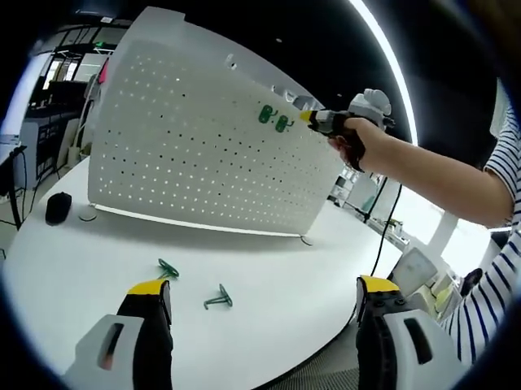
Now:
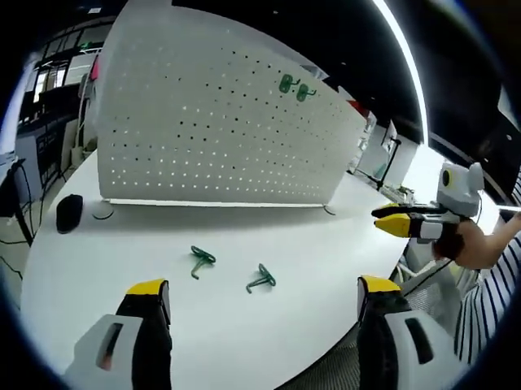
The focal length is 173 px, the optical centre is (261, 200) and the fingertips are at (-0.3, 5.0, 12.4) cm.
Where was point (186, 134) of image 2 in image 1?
[169, 156]
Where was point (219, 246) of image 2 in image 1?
[185, 262]
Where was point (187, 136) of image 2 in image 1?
[170, 159]
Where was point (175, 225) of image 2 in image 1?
[149, 238]
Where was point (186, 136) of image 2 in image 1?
[168, 159]
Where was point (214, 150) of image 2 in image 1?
[193, 174]
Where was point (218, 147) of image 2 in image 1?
[197, 172]
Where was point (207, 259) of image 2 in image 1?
[171, 272]
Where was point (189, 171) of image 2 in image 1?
[167, 191]
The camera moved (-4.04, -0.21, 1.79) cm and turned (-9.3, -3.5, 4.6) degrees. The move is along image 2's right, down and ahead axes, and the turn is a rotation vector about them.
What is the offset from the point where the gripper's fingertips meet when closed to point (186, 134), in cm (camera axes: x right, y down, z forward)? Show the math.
In image 1: (169, 156)
Lens distortion: too large to triangulate
Depth by eye ≈ 28.0 cm
Right of the camera ≈ -13.8 cm
Down from the camera ≈ -12.2 cm
From the fingertips = (right, down, depth) − fingertips = (-13.8, -12.2, 28.0) − (-0.3, 5.0, 12.4) = (-13.5, -17.2, 15.6) cm
If I closed now, would that point be between the fingertips? no
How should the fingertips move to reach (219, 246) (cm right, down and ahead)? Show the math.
In image 1: (185, 262)
Lens distortion: too large to triangulate
Depth by eye ≈ 29.7 cm
Right of the camera ≈ -7.6 cm
Down from the camera ≈ 8.3 cm
From the fingertips = (right, down, depth) − fingertips = (-7.6, 8.3, 29.7) − (-0.3, 5.0, 12.4) = (-7.3, 3.3, 17.3) cm
If I closed now, would that point be between the fingertips? no
